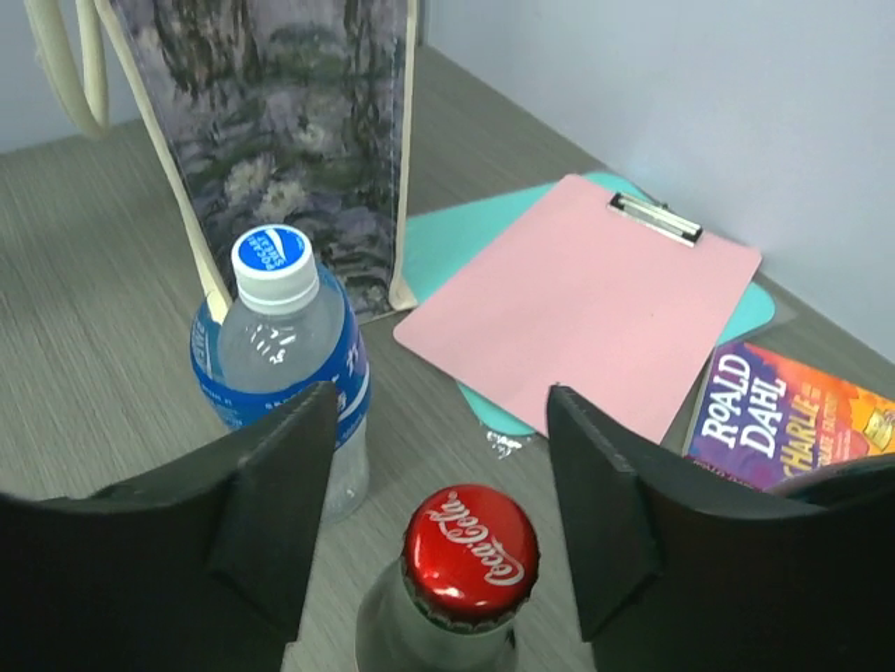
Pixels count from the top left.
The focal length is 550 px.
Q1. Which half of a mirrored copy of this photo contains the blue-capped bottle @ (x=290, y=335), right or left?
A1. Right.

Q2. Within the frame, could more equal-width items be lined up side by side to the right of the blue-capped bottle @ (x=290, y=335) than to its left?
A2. Yes.

